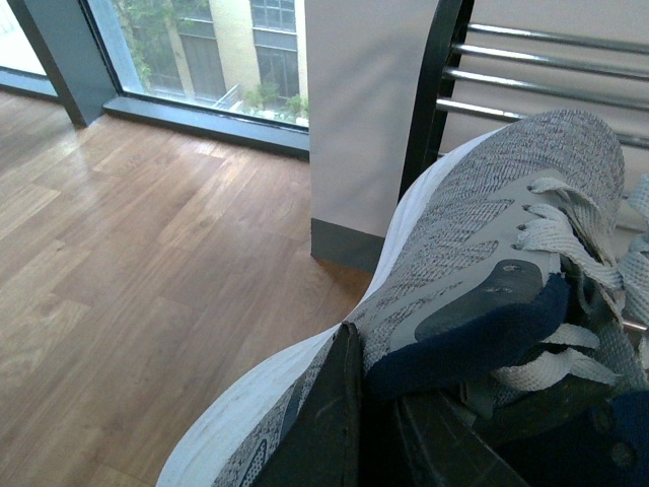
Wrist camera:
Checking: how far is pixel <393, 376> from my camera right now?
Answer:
approximately 7.0 cm
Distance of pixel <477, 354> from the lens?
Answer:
approximately 6.8 cm
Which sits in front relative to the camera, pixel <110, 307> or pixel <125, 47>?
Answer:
pixel <110, 307>
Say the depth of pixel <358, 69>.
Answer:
approximately 54.7 cm
